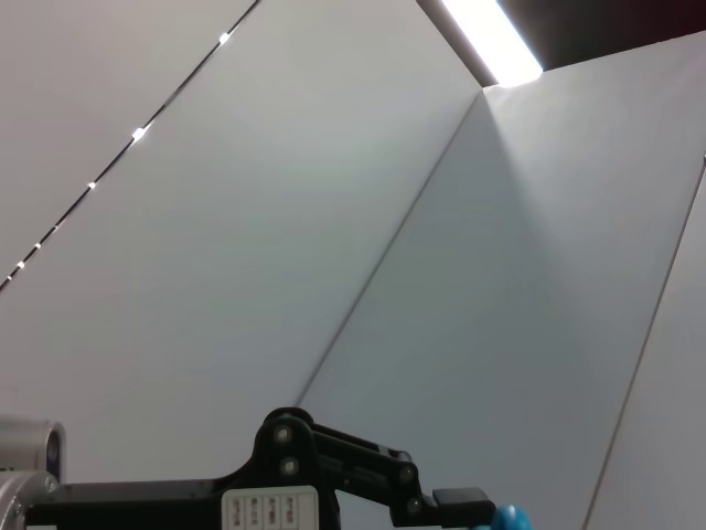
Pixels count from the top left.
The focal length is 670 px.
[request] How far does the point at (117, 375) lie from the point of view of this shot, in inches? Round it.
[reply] 28 in
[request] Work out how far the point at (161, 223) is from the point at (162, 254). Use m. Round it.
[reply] 0.04 m
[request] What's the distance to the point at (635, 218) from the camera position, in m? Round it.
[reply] 0.69 m
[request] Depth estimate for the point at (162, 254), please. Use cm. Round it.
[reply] 75 cm
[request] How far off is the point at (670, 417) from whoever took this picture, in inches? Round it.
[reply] 21 in
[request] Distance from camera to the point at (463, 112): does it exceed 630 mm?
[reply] yes
